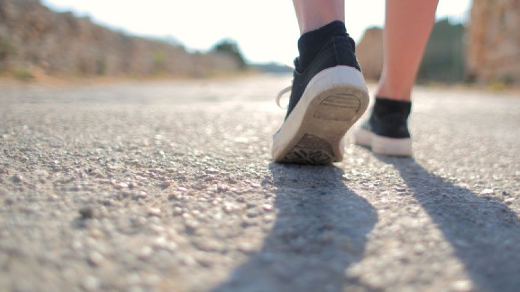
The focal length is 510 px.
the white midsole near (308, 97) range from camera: 626mm
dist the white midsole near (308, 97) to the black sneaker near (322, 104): 20mm
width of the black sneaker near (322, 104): 100mm
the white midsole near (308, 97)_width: 79mm
